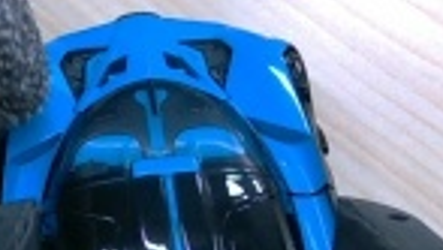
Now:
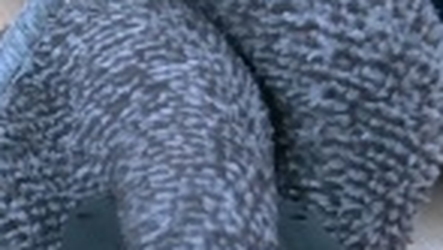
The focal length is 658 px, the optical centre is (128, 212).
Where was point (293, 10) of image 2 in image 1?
out of view
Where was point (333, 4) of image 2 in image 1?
out of view
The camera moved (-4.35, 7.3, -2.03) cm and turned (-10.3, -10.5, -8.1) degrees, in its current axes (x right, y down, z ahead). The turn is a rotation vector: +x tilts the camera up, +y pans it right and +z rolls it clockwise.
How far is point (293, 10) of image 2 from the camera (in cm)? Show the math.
In image 1: out of view, so can't triangulate
Estimated depth ≈ 8.3 cm
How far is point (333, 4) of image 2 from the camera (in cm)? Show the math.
In image 1: out of view, so can't triangulate
Estimated depth ≈ 8.2 cm
